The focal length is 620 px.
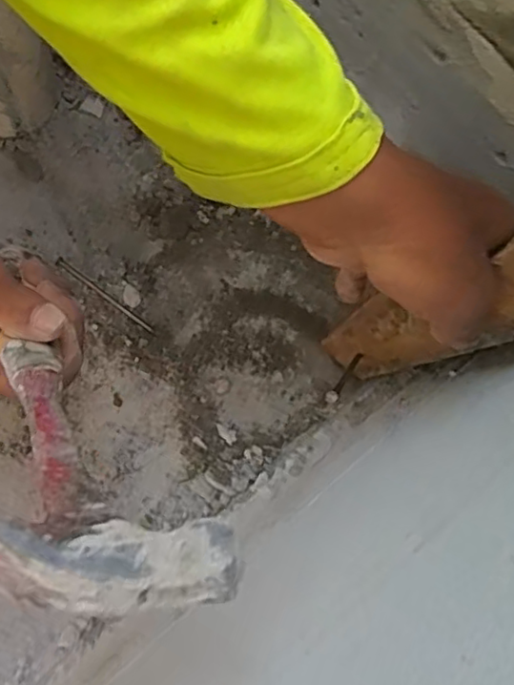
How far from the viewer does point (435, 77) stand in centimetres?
34.2

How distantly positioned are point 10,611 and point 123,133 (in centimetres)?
37.9

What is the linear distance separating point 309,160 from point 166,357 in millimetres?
276

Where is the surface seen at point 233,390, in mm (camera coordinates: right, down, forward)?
(-25, 35, 495)

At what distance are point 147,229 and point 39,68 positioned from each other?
15.1 centimetres

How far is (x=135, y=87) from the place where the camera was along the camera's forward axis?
0.22 metres

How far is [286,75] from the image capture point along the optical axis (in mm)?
212

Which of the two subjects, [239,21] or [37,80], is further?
[37,80]

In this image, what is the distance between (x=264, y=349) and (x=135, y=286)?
113mm

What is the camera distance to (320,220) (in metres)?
0.26

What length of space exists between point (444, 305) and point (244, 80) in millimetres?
129

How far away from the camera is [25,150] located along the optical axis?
1.576 ft

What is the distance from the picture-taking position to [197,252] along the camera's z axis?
1.660 ft

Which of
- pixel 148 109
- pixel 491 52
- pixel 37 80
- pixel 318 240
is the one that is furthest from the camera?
pixel 37 80

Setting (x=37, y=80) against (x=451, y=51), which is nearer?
(x=451, y=51)

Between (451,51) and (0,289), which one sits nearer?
(0,289)

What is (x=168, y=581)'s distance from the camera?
7.38 inches

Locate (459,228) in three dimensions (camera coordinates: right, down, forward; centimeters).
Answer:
(7.4, -4.6, 26.3)

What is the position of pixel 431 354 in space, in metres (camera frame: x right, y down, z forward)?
(0.094, 0.004, 0.394)

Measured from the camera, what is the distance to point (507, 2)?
282mm

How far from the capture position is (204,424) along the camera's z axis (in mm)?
480

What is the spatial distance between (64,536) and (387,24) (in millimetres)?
301

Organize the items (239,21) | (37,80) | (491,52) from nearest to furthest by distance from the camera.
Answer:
(239,21) → (491,52) → (37,80)
